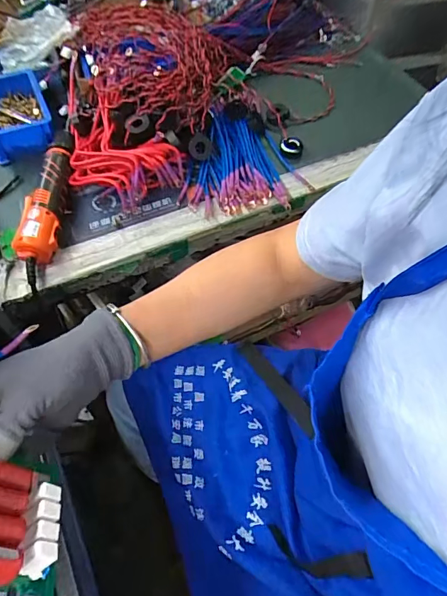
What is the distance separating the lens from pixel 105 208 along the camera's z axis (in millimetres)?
608

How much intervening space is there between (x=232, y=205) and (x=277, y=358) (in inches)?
8.92

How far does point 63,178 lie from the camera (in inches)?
23.23

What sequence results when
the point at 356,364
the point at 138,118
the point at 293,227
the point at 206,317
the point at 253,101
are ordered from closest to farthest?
the point at 356,364 → the point at 206,317 → the point at 293,227 → the point at 138,118 → the point at 253,101

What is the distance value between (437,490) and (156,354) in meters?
0.23

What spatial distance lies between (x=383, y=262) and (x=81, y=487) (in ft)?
2.94

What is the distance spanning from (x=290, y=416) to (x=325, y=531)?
13.1 centimetres

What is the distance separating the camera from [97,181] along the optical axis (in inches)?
23.06

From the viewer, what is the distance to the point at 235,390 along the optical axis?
581 mm

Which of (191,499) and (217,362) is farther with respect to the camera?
(217,362)

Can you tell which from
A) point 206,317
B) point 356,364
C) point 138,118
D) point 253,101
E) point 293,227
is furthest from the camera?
point 253,101

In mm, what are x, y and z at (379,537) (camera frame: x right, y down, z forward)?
(84, 129, 235)

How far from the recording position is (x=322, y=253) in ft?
1.16

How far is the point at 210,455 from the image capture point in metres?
0.58

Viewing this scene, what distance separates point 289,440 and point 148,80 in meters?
0.53

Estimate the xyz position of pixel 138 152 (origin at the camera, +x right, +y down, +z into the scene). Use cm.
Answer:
(-11.5, -19.7, 58.8)

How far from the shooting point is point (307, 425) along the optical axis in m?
0.53

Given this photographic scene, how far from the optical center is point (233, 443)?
1.880ft

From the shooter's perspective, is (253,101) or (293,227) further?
(253,101)

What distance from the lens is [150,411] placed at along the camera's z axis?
2.139ft

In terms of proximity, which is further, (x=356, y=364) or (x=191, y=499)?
(x=191, y=499)

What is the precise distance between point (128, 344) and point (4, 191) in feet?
1.34

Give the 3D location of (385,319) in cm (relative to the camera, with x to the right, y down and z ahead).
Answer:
(10.5, 1.4, 28.1)
